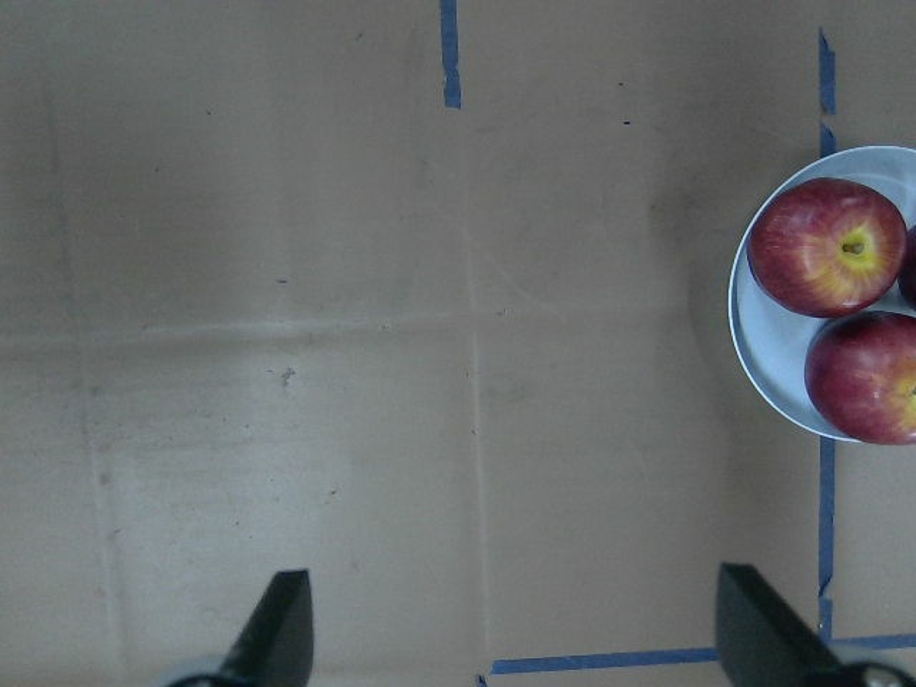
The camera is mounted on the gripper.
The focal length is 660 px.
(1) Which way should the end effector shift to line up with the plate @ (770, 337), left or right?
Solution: right
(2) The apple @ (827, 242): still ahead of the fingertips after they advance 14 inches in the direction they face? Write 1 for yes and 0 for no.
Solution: 0
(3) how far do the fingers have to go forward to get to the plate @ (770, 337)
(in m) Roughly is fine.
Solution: 0.27
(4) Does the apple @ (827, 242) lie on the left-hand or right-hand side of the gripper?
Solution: right
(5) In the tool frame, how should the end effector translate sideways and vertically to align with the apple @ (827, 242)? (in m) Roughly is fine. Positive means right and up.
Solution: [0.18, 0.09]
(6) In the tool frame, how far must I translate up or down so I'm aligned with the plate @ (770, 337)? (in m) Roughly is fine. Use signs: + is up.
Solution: 0.04
